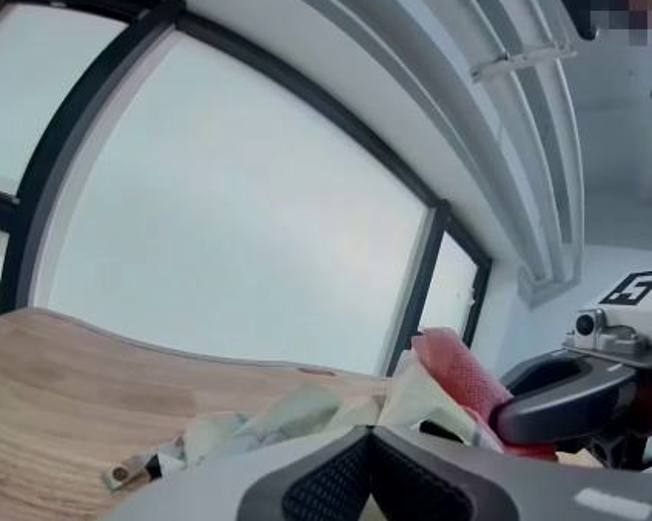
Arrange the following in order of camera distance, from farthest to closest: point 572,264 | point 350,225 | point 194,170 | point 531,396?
1. point 572,264
2. point 350,225
3. point 194,170
4. point 531,396

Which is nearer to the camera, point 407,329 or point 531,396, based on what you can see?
point 531,396

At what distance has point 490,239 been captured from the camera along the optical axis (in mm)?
1475

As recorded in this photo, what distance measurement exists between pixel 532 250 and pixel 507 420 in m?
2.322

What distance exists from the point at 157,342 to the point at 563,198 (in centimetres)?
378.8

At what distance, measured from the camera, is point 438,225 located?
1331mm

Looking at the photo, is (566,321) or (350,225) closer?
(350,225)

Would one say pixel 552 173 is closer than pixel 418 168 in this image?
No

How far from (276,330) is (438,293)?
1.081 meters

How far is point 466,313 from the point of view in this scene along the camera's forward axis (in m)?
1.637

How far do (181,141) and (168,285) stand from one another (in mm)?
507

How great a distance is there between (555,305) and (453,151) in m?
2.167

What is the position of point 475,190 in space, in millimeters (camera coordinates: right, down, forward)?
(794, -420, 1117)

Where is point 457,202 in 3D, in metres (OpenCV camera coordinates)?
(0.788, -0.387, 1.303)

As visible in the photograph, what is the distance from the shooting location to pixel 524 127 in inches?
31.62

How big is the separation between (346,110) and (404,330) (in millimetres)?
1166

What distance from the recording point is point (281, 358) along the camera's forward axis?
95.4 cm

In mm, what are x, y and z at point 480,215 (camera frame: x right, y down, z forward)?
(958, -329, 1293)

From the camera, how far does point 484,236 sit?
4.872 ft

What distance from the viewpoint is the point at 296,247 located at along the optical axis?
99.4 centimetres

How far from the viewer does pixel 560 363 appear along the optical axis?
0.376 ft

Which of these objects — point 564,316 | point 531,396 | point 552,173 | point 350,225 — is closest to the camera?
point 531,396

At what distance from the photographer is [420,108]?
842 millimetres
